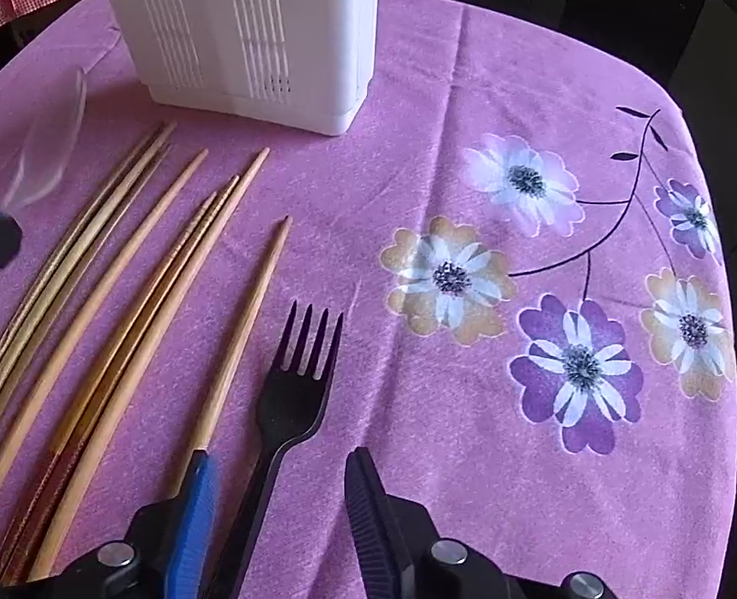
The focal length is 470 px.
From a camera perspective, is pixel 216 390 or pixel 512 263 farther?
pixel 512 263

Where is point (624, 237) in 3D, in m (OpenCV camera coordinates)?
(0.147, -0.038, 0.238)

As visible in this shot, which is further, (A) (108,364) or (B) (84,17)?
(B) (84,17)

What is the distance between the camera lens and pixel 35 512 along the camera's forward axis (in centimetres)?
14.0

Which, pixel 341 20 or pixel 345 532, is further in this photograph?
pixel 341 20

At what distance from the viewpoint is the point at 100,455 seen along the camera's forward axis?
0.158 m

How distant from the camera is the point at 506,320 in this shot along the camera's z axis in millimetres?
205

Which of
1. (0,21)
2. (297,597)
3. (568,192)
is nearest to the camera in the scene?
(297,597)

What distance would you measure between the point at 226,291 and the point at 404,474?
0.108 metres

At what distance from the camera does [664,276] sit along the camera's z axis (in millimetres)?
229

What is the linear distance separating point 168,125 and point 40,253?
107 millimetres

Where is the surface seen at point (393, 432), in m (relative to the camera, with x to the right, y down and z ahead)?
(0.010, 0.050, 0.176)

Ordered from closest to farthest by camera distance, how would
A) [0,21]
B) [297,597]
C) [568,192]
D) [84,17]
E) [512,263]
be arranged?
[297,597] → [512,263] → [568,192] → [84,17] → [0,21]

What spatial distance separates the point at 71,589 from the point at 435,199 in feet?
0.722

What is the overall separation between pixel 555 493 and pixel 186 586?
0.151 m

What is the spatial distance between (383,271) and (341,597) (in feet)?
0.444

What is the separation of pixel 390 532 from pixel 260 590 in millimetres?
93

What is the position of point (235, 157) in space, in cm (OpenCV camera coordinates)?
(-6.9, -7.9, 24.1)

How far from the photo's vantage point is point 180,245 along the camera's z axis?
209mm

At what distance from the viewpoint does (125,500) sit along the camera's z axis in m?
0.152

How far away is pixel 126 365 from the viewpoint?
0.177 meters

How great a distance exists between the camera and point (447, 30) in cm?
32.8

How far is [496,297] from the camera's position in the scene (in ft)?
0.688
